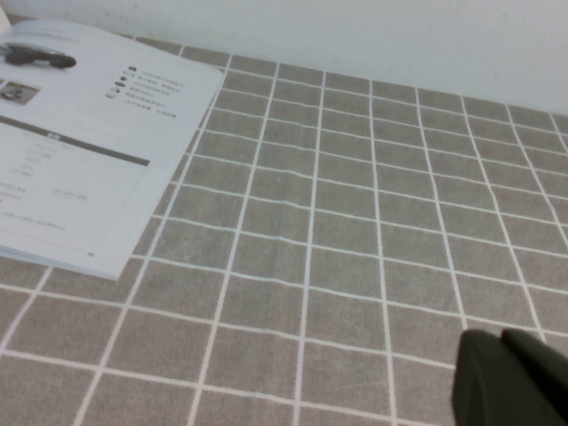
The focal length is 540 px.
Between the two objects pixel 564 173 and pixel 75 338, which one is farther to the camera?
pixel 564 173

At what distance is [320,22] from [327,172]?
0.194 meters

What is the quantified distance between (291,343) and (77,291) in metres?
0.120

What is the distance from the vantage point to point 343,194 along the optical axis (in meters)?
0.410

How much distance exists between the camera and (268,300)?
315 millimetres

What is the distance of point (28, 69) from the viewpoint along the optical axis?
0.450 metres

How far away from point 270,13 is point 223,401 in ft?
1.328

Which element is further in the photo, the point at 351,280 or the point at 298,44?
the point at 298,44

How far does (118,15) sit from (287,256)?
0.349m

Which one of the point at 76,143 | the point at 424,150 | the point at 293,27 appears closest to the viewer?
the point at 76,143

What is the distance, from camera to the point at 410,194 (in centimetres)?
42.6

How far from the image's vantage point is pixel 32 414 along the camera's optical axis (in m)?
0.240

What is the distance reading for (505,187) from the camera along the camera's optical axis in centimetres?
46.0

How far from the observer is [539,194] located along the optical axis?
18.17 inches

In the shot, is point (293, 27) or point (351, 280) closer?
point (351, 280)

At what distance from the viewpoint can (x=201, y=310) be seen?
0.301 metres

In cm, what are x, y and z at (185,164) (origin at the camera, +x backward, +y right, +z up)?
(-40.3, -7.2, 4.5)

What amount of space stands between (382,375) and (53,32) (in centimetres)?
43.2

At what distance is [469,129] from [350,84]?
0.417ft

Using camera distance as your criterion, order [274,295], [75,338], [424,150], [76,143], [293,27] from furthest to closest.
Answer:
[293,27], [424,150], [76,143], [274,295], [75,338]

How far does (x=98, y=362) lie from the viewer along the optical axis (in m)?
0.265

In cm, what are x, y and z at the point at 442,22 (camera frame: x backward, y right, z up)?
(-53.2, 15.7, 19.8)

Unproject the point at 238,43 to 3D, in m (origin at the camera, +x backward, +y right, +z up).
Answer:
(-0.559, -0.045, 0.187)
